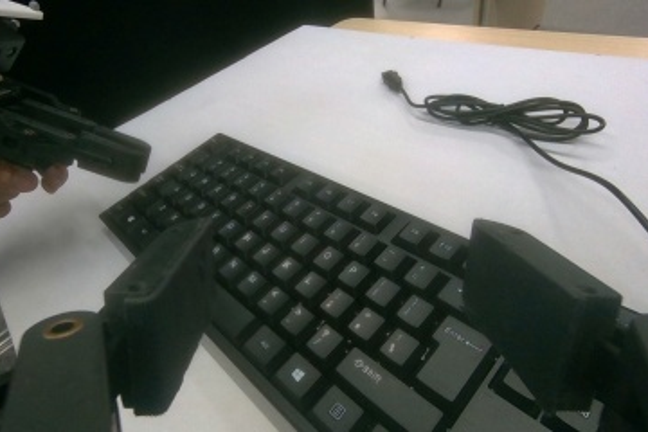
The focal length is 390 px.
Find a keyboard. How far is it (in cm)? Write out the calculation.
Location: (342, 328)
Edges: (267, 397), (447, 231)
Span in pixels = √((447 - 267)² + (397 - 231)²) = 245 px
Physical span ≈ 12.5 cm
Distance = focal length × physical span / span in pixels = 390 × 12.5 / 245 = 19.9 cm
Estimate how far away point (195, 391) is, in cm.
20.1
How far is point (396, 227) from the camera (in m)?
0.23
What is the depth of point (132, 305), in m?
0.07
